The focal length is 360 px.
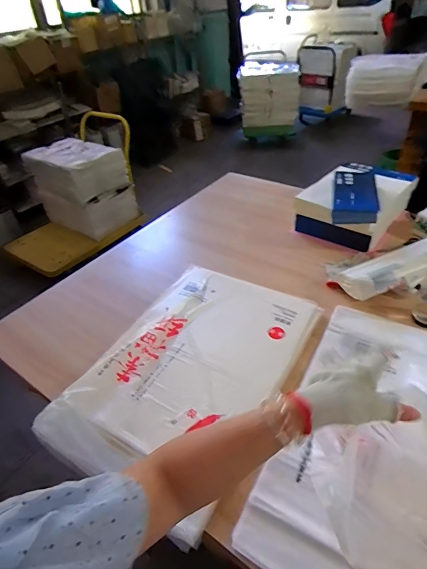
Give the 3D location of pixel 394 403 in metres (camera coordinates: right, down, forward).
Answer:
(0.199, 0.131, 0.398)

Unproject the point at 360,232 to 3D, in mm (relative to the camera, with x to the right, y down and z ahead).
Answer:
(442, -156, 1085)

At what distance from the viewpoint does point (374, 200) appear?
103.7 cm

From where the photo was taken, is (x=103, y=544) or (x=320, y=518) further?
(x=320, y=518)

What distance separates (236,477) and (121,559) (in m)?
0.15

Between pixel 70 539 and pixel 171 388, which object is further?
pixel 171 388

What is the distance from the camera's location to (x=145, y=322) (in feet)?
2.96

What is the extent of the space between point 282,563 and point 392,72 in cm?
258.9

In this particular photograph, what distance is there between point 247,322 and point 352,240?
465 millimetres

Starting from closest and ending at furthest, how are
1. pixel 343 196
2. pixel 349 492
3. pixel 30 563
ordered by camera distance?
pixel 30 563
pixel 349 492
pixel 343 196

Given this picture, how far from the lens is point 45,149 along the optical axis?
2.27 metres

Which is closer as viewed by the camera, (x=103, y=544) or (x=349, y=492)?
(x=103, y=544)

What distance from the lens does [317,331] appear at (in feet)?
2.84

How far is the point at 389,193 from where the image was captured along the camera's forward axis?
1121mm

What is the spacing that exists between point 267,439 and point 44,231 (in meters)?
2.31

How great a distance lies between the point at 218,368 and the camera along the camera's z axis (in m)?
0.80

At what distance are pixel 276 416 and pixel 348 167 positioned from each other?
45.71 inches

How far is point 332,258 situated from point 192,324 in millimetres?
502

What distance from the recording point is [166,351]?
32.68 inches

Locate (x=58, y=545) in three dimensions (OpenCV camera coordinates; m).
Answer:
(-0.110, 0.185, 0.257)

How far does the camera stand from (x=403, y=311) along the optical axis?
920 millimetres

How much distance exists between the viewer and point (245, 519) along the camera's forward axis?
584mm

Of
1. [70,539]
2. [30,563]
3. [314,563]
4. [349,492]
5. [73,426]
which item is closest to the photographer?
[30,563]
